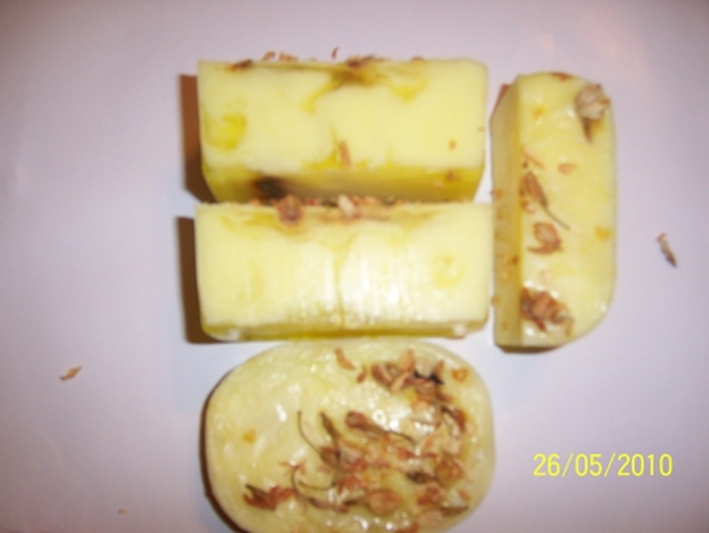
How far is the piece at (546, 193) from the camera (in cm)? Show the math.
Endpoints: (551, 72), (555, 347)
Real span ≈ 8.6 cm
Apparent span = √((555 - 551)² + (347 - 72)²) = 275 px
Focal length ≈ 740 px
Depth = focal length · real span / apparent span = 740 · 8.6 / 275 = 23.1 cm
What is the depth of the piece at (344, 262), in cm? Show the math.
Endpoints: (196, 271), (492, 266)
Real span ≈ 9.0 cm
Apparent span = √((492 - 196)² + (271 - 266)²) = 296 px
Depth = focal length · real span / apparent span = 740 · 9.0 / 296 = 22.5 cm
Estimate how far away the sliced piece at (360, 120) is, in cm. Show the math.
Endpoints: (200, 129), (484, 129)
Real span ≈ 8.9 cm
Apparent span = 484 - 200 = 284 px
Depth = focal length · real span / apparent span = 740 · 8.9 / 284 = 23.2 cm
